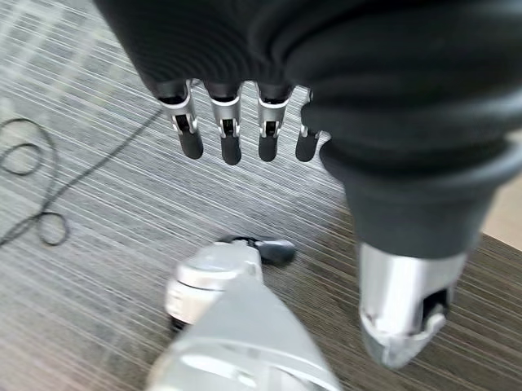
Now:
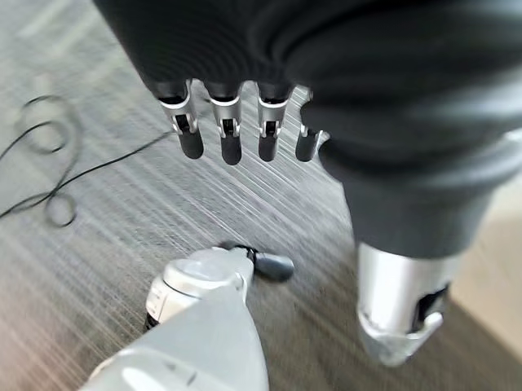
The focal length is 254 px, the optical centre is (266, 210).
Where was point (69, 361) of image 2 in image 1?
[100, 372]
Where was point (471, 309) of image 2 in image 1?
hidden
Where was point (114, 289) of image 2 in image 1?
[126, 291]
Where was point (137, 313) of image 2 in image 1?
[155, 309]
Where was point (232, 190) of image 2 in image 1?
[218, 167]
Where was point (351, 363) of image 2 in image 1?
hidden
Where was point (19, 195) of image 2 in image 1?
[7, 225]
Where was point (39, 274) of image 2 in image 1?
[47, 296]
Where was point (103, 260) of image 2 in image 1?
[107, 266]
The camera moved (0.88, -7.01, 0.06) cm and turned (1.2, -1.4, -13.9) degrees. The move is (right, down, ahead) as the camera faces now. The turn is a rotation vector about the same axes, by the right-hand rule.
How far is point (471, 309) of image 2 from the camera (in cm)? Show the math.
In image 1: hidden, so can't triangulate
Depth by eye ~ 58.0 cm
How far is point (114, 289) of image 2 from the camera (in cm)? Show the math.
In image 1: (126, 291)
Lens distortion: small
Corrected for the turn = (126, 291) rotated by (-1.2, 1.4, 13.9) degrees = (117, 261)
Disparity in y = 261 - 289 = -28 px
Pixels from centre = 261 - 210 = 51 px
Depth = (focal length * move down - pixels from centre * move ahead) / disparity = (254 * (-7.01) - 51 * 0.06) / (-28) = (-1780.54 - 3.06) / (-28) = -1783.6 / (-28) = 63.7 cm
